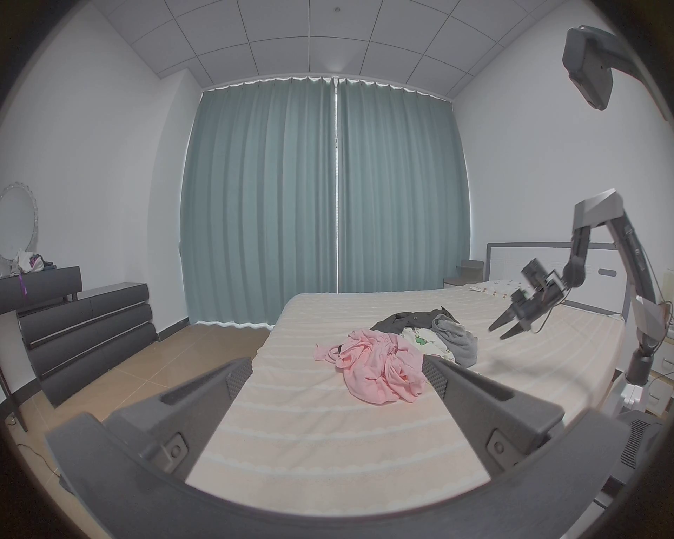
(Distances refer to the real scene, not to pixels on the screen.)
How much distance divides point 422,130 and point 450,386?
100.03 inches

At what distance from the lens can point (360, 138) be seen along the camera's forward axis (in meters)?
1.642

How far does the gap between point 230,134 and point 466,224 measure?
2.887m

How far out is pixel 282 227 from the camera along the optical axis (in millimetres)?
1659

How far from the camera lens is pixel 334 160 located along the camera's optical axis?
1642 millimetres

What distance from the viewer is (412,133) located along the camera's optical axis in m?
1.686

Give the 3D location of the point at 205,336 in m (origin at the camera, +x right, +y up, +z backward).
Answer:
(-1.271, -0.654, -1.484)

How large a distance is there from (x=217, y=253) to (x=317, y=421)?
1.834 metres

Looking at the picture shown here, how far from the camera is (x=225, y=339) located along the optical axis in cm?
146.6

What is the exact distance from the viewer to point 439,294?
4.558ft

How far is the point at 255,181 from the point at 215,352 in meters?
1.602

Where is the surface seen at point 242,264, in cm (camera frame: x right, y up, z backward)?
(-92.8, 5.4, -168.6)

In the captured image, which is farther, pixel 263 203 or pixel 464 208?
pixel 464 208

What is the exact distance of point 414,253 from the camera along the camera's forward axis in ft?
5.941

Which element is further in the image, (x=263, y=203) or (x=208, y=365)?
(x=263, y=203)

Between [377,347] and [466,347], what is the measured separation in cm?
28.3

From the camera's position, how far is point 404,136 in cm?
168.2

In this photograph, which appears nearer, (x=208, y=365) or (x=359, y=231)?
(x=208, y=365)

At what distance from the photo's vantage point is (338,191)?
1.676 meters

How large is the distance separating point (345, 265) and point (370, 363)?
134.4 centimetres

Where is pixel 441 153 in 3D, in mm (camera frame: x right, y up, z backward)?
(1257, 1378, -1741)
